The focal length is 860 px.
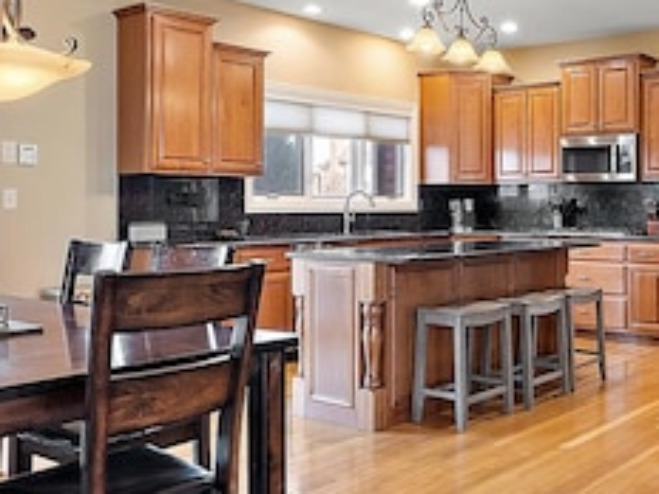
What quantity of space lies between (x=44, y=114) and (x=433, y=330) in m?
2.77

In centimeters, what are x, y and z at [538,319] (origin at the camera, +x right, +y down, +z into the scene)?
(136, 47, 542)

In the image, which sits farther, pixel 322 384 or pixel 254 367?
pixel 322 384

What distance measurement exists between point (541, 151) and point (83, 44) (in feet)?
12.8

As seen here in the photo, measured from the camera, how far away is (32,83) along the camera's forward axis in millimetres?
3184

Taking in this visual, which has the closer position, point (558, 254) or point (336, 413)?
point (336, 413)

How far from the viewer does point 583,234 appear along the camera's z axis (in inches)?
289

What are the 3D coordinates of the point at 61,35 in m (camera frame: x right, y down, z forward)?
(-1.61, -1.33, 5.70)

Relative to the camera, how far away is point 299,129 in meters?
7.24

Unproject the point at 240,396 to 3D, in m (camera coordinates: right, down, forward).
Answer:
(-0.21, 0.37, 2.28)

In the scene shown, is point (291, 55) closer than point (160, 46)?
No

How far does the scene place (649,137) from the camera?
677 centimetres

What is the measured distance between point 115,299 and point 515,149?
628 centimetres

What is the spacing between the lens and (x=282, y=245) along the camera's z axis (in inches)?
254

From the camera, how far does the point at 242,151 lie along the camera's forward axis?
6.37 metres

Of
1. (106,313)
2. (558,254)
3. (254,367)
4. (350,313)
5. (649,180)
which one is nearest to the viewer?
(106,313)

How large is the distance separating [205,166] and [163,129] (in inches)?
16.4

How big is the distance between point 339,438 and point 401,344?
57 cm

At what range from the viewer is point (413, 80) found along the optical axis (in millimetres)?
8161

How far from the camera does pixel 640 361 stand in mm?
5826

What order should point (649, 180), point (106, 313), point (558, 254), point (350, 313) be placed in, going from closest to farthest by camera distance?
point (106, 313)
point (350, 313)
point (558, 254)
point (649, 180)

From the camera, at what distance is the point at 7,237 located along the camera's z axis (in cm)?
553

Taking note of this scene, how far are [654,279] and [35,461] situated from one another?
474 centimetres
